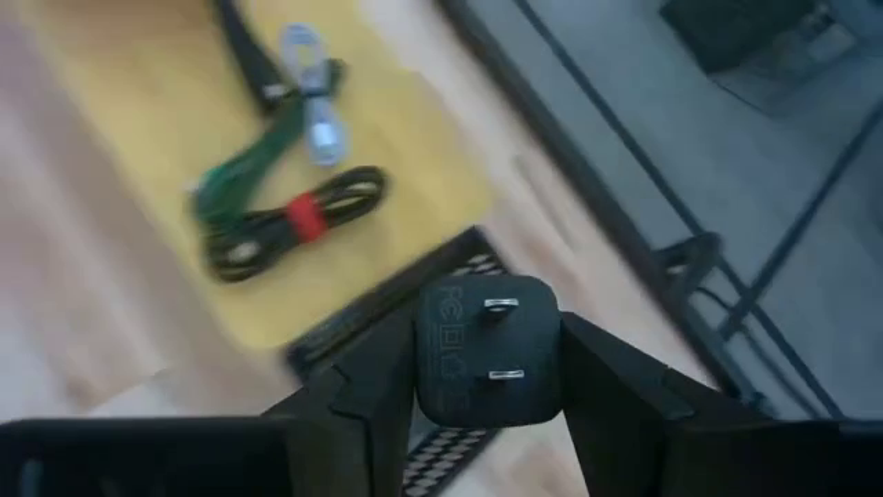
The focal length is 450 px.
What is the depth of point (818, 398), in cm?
181.9
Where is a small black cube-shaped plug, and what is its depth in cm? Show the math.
Pixel: (489, 316)
Edges: (486, 277), (489, 427)
Size in the image = √((489 - 486)² + (427 - 277)²) = 150 px
Physical size ≈ 3.1 cm
Depth = focal length · physical size / size in the image = 450 · 3.1 / 150 = 9.3 cm
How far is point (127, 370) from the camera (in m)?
0.247
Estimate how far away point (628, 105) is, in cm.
197.5
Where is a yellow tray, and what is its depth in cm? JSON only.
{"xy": [135, 50], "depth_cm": 31.0}
